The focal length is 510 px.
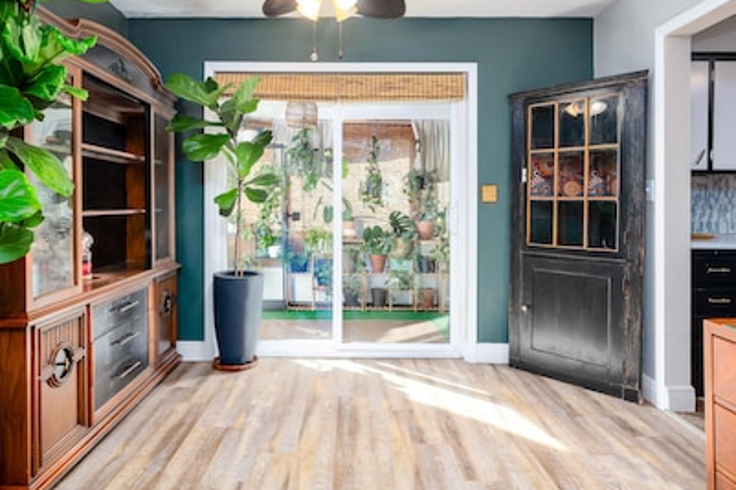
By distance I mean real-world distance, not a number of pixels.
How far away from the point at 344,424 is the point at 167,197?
1.99 m

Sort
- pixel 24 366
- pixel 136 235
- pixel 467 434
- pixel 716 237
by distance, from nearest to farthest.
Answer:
pixel 24 366 < pixel 467 434 < pixel 136 235 < pixel 716 237

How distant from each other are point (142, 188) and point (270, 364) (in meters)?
1.59

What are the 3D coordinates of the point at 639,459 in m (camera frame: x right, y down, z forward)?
(1.28, 1.00, 2.57)

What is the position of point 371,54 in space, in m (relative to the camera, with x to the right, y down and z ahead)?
(0.02, -1.46, 3.80)

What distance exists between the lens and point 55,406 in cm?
218

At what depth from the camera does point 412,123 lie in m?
4.13

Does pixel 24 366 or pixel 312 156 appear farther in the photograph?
pixel 312 156

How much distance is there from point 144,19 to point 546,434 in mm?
3867

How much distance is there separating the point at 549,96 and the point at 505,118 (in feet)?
1.28

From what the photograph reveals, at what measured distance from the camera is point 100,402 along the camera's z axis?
2580 mm

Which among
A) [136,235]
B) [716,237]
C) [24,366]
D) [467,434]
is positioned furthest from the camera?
[716,237]

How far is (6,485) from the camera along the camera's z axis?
2.00m

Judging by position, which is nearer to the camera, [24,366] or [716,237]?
[24,366]

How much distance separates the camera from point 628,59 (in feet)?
11.2

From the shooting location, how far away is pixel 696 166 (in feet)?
12.1

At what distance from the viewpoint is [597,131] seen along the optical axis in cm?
340

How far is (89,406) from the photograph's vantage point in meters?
2.43

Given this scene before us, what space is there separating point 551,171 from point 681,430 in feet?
5.66

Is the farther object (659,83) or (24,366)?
(659,83)

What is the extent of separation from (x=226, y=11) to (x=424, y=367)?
3.00m

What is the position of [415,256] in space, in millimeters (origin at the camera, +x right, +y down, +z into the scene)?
(394, 79, 4387)

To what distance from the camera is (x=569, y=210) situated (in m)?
3.57
